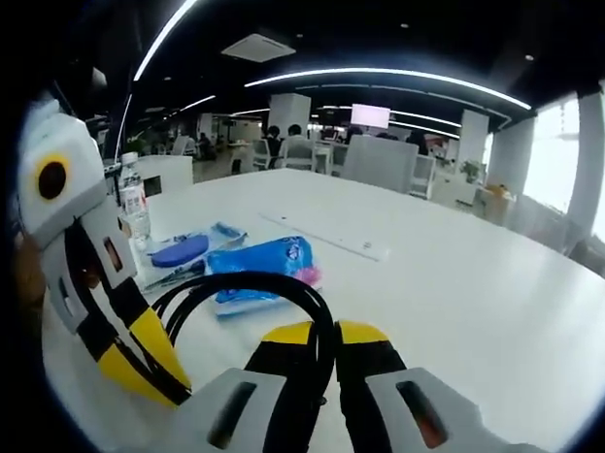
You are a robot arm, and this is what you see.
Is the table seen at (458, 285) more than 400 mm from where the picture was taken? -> nope
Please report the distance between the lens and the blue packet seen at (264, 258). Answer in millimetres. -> 236 mm
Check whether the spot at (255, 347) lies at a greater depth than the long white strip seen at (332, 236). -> nope
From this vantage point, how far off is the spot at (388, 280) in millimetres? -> 284 mm
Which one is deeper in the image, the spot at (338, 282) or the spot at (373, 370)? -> the spot at (338, 282)
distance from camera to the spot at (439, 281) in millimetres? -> 277 mm
